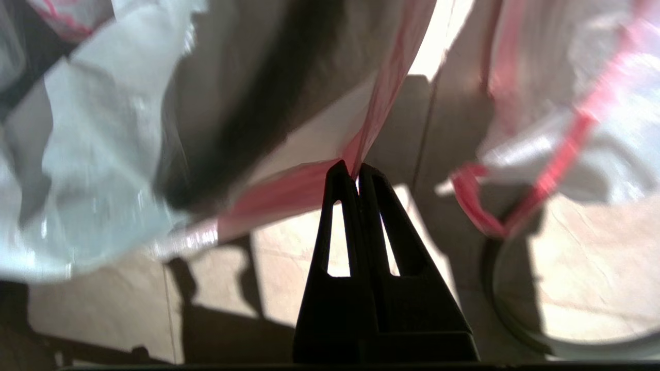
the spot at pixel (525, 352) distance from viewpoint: 17 in
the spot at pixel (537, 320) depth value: 16 in
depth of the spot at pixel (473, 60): 12 in
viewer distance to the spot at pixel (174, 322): 20 in
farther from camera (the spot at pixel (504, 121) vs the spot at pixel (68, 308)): the spot at pixel (68, 308)
